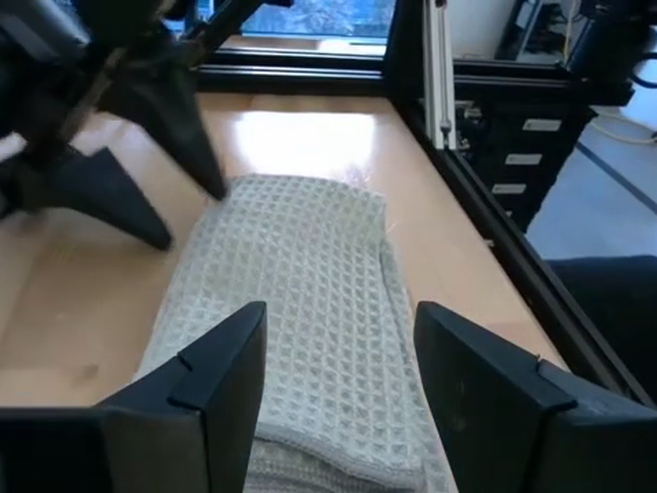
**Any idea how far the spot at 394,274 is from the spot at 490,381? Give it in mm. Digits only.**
183

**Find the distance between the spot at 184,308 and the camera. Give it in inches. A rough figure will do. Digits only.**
8

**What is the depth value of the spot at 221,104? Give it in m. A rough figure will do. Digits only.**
0.43

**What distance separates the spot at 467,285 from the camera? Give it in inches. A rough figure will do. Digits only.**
11

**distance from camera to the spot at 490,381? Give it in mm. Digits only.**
74

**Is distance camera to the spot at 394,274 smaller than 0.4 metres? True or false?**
True.

